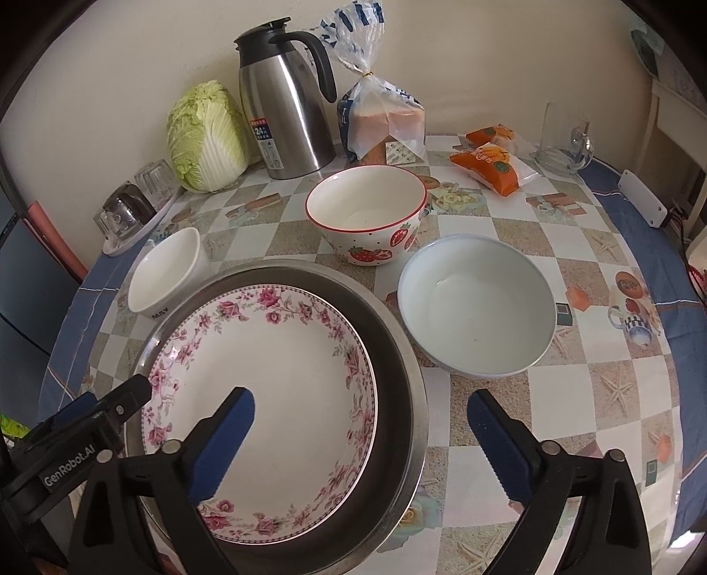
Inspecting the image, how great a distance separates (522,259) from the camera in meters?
0.181

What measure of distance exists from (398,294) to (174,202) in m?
0.573

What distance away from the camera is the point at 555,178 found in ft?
1.046

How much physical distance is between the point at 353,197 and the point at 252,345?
19.2 cm

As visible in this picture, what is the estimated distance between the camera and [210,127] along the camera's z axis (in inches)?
12.47

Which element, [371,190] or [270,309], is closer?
[270,309]

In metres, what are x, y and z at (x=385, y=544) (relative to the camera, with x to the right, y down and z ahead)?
(0.019, 0.161, 0.137)

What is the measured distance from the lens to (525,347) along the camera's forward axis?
15.9 cm

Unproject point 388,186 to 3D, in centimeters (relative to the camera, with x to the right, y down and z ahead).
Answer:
(3.2, -13.5, 27.1)

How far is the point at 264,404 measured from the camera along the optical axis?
0.180 m

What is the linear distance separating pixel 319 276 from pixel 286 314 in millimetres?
39

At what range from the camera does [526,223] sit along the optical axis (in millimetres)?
271

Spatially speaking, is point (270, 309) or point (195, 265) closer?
point (270, 309)

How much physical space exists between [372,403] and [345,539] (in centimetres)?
8.0

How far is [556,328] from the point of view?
0.199 meters

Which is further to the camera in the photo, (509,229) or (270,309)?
(509,229)

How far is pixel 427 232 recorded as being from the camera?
284 mm

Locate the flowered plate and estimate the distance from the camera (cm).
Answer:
(274,367), 19.5 cm
